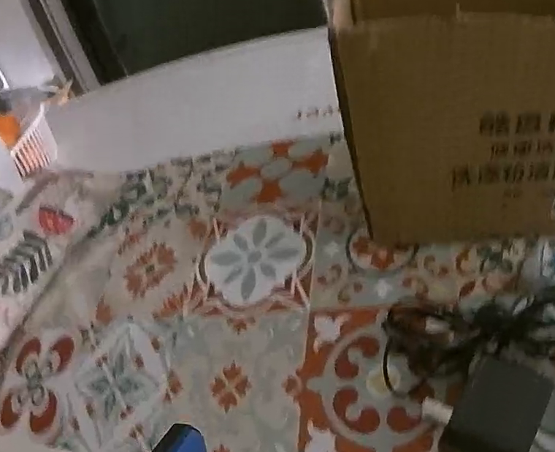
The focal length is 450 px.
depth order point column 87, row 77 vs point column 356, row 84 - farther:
point column 87, row 77
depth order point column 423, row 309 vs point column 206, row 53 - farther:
point column 206, row 53
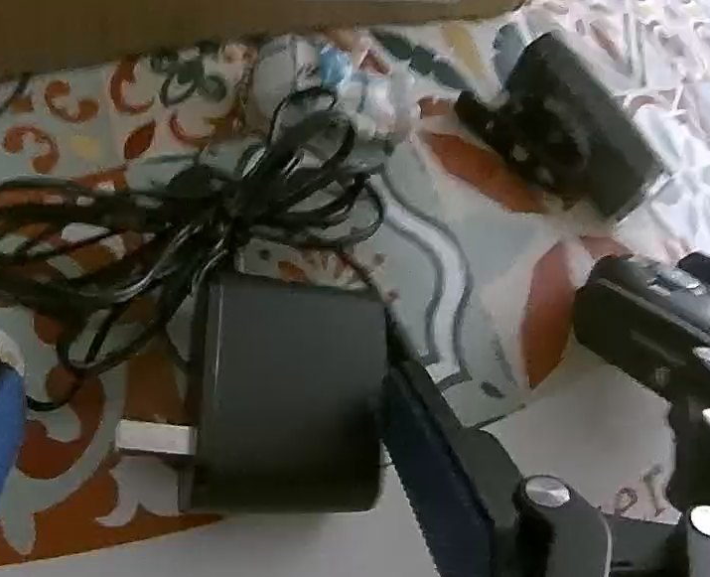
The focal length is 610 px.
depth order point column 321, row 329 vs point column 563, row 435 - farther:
point column 563, row 435
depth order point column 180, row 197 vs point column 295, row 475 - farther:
point column 180, row 197
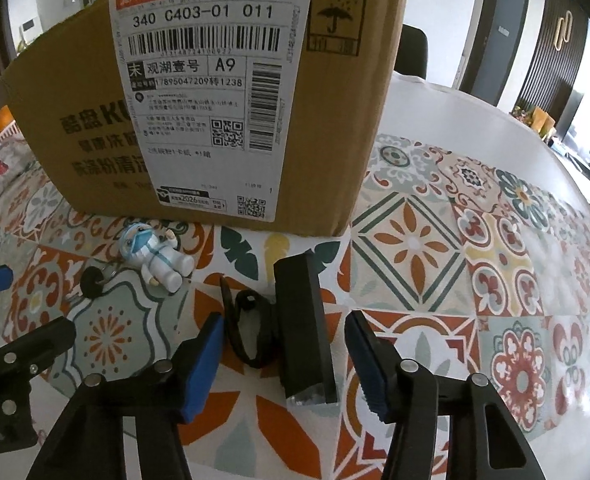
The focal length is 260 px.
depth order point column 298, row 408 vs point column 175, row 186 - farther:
point column 175, row 186
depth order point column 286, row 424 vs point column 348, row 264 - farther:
point column 348, row 264
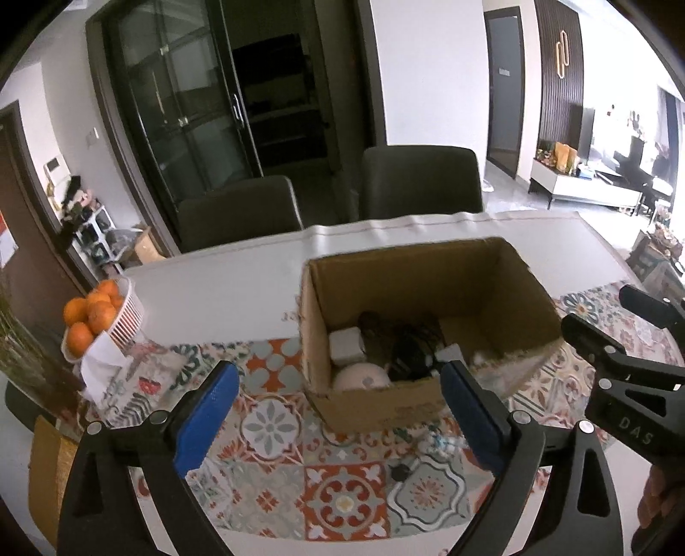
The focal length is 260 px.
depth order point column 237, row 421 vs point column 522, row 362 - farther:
point column 237, row 421
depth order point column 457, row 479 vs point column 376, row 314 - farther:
point column 376, row 314
